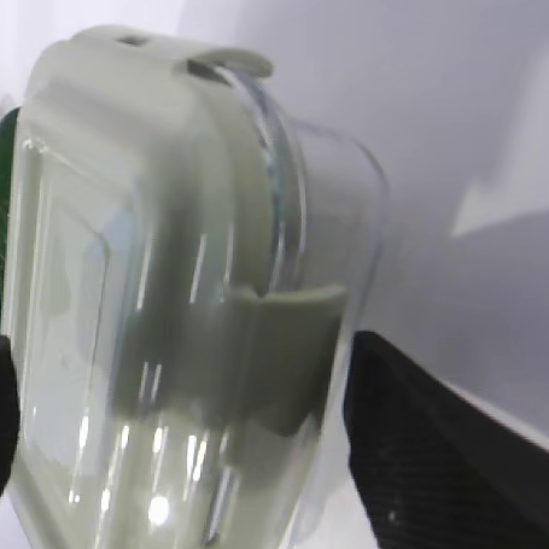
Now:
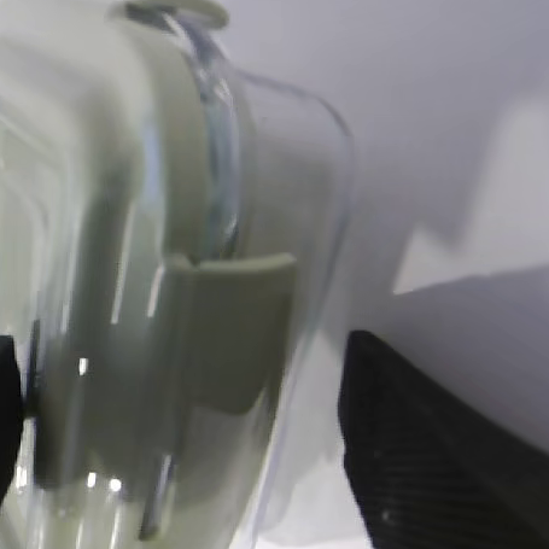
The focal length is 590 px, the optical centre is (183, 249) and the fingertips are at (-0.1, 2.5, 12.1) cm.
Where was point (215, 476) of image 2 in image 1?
[268, 488]
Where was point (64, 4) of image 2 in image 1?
[123, 57]
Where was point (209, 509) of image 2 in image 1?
[261, 519]
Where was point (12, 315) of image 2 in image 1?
[67, 339]
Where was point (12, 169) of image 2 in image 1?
[68, 202]
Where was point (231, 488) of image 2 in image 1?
[280, 500]
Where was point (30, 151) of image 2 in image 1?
[89, 187]
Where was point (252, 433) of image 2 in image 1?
[301, 449]
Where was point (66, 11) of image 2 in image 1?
[126, 64]
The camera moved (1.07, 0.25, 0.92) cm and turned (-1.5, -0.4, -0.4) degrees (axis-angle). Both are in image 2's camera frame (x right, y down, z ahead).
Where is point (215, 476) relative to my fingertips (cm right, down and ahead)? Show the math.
In image 1: (268, 488)
Lens distortion: small
With the camera's turn undone = (268, 488) rotated by (1.5, 0.4, 0.4) degrees = (270, 471)
Parallax in x = 270 - 215 = 55 px
Pixels from centre = 270 - 183 = 87 px
Depth = (focal length * move right - pixels from centre * move ahead) / parallax = (590 * 1.07 - 87 * 0.92) / 55 = (631.3 - 80.04) / 55 = 551.26 / 55 = 10.0 cm
Right of the camera = (x - centre x) * depth / focal length = (215 - 183) * 10.0 / 590 = 0.5 cm
Down from the camera = (y - centre y) * depth / focal length = (476 - 249) * 10.0 / 590 = 3.8 cm
Offset = (right, down, depth) - fingertips = (0.5, 3.8, 10.0) - (-0.1, 2.5, 12.1) = (0.6, 1.3, -2.1) cm
Between the fingers? yes
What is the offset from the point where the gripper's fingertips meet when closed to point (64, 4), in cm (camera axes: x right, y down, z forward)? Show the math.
In image 1: (123, 57)
Lens distortion: small
With the camera's turn undone = (123, 57) rotated by (1.5, 0.4, 0.4) degrees = (128, 39)
Parallax in x = 128 - 64 = 64 px
Pixels from centre = 128 - 183 = -55 px
Depth = (focal length * move right - pixels from centre * move ahead) / parallax = (590 * 1.07 - (-55) * 0.92) / 64 = (631.3 - (-50.6)) / 64 = 681.9 / 64 = 10.7 cm
Right of the camera = (x - centre x) * depth / focal length = (64 - 183) * 10.7 / 590 = -2.2 cm
Down from the camera = (y - centre y) * depth / focal length = (4 - 249) * 10.7 / 590 = -4.4 cm
Offset = (right, down, depth) - fingertips = (-2.2, -4.4, 10.7) - (-0.1, 2.5, 12.1) = (-2.1, -6.9, -1.4) cm
Between the fingers? no
